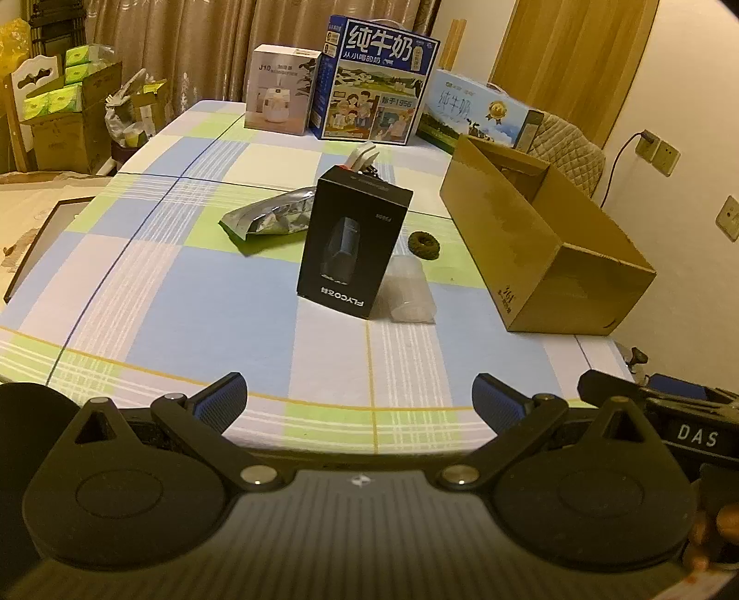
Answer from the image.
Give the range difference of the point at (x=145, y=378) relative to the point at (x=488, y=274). -19.8 centimeters
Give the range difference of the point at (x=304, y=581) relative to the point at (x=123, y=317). -24.4 centimeters
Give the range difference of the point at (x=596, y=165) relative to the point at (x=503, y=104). 24.5 centimeters
